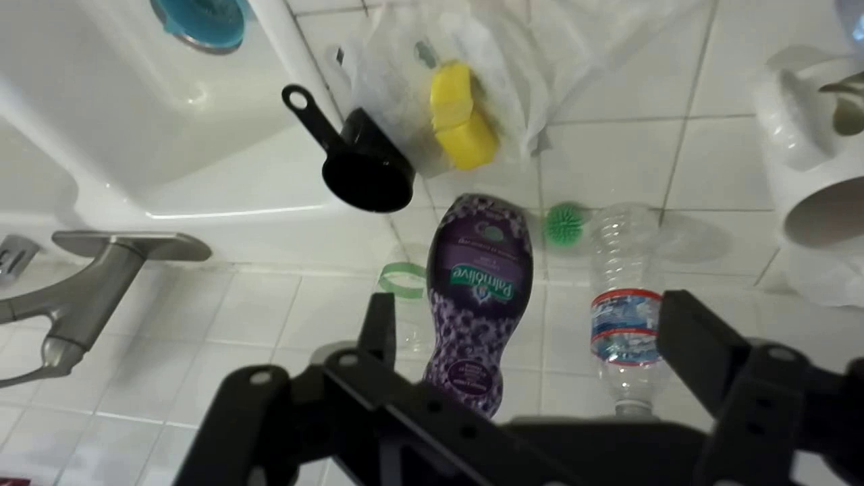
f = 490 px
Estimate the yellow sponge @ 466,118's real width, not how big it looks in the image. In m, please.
0.039 m.
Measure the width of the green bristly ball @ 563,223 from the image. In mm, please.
38 mm.
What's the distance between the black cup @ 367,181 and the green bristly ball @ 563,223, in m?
0.186 m.
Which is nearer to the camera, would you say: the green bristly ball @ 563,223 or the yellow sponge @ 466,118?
The yellow sponge.
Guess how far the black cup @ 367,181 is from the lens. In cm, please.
41.8 cm.
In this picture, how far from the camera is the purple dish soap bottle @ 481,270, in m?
0.442 m.
